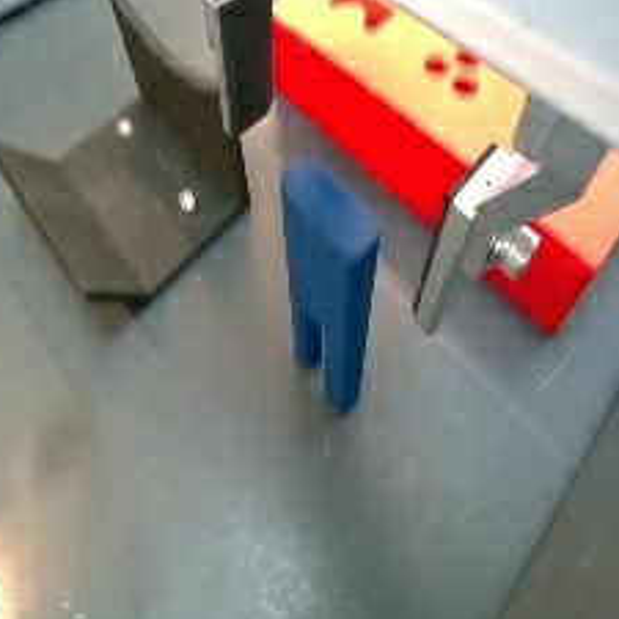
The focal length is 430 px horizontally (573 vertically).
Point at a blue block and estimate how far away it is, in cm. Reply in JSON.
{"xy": [331, 237], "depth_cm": 14.0}
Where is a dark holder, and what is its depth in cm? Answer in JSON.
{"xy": [133, 204], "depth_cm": 27.5}
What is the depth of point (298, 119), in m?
0.31
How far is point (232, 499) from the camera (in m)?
0.20
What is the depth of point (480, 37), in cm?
7.2
